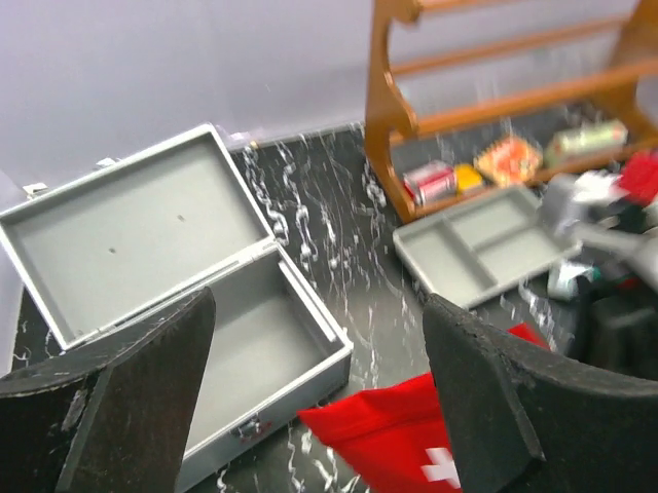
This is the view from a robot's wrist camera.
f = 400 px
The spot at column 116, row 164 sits 46 centimetres from the camera.
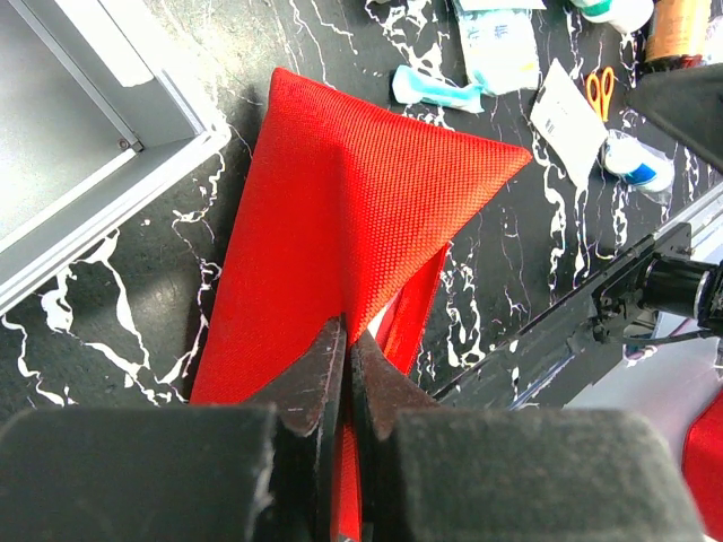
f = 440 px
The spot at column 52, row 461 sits 3 centimetres from the camera.
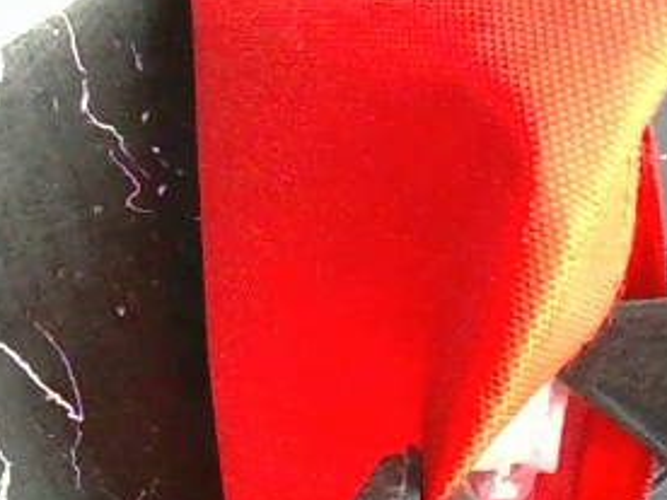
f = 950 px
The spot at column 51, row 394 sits 22 centimetres from the camera.
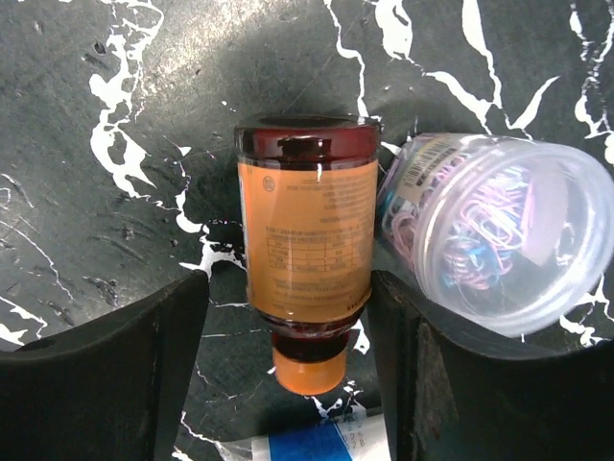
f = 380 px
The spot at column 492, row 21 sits 13 centimetres from the camera.
